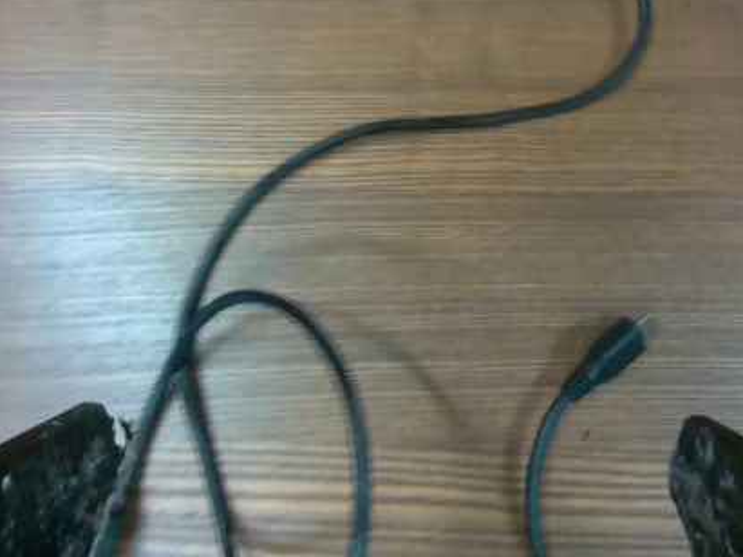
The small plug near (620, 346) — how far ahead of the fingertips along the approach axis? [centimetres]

13.5 cm

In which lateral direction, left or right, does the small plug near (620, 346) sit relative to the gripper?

right

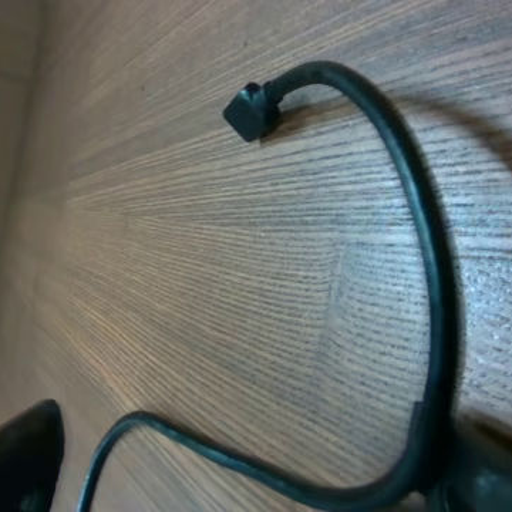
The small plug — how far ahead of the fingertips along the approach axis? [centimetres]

9.4 cm

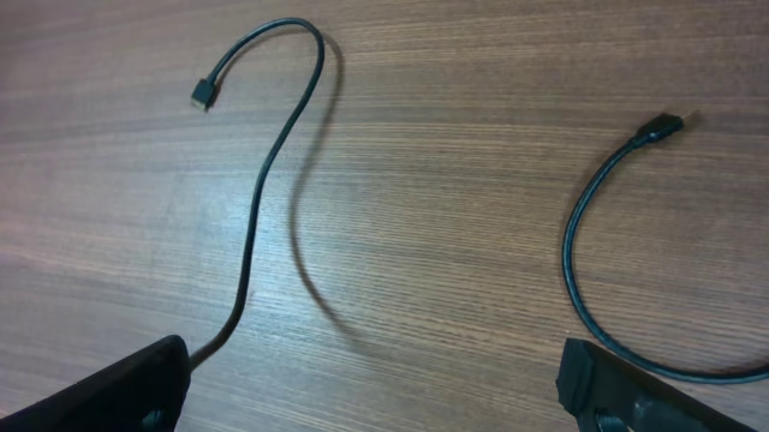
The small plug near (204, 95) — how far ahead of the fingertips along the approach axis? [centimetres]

29.6 cm

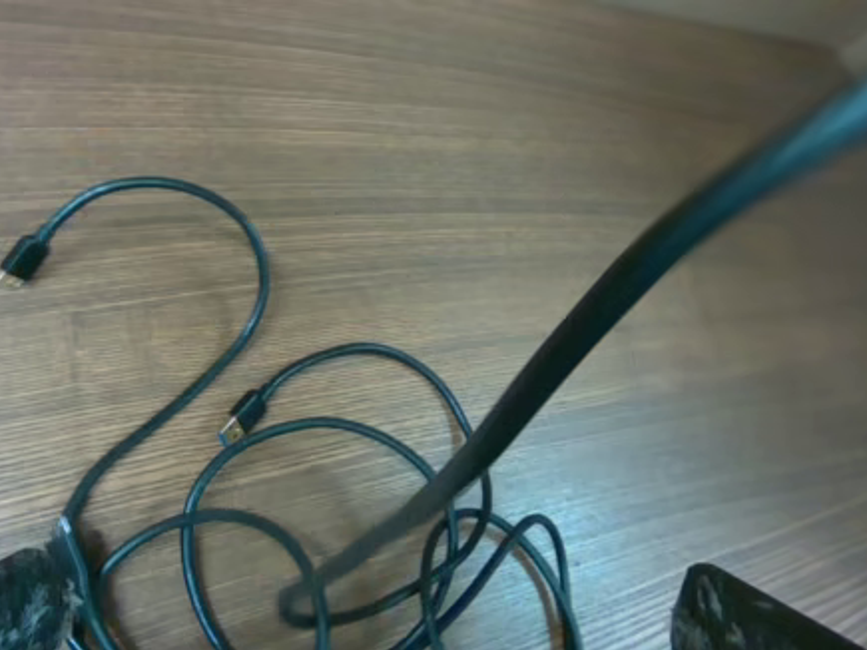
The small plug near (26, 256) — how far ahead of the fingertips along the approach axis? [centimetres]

23.7 cm

